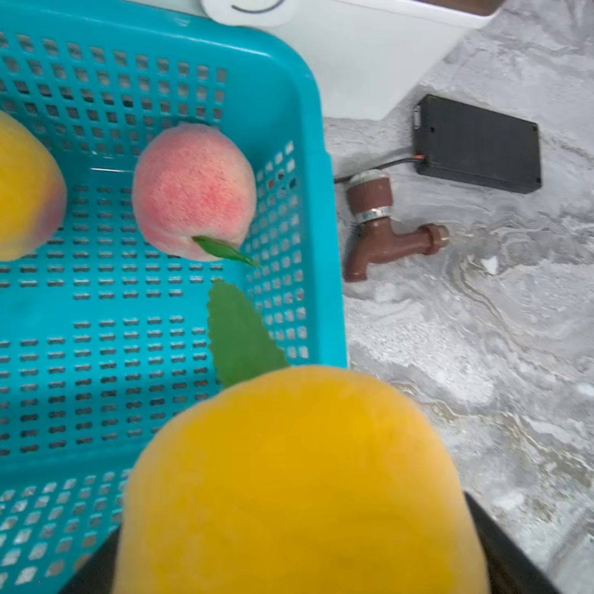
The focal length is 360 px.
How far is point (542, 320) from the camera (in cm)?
39.6
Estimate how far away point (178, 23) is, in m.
0.19
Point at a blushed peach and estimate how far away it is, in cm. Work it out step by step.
Location: (193, 191)
Edges: (133, 183), (256, 201)
Size in the image = √((256 − 133)² + (201 − 183)²) = 124 px
Physical size ≈ 6.9 cm
Distance = focal length × physical size / size in the image = 360 × 6.9 / 124 = 20.0 cm
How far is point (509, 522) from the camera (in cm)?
35.5
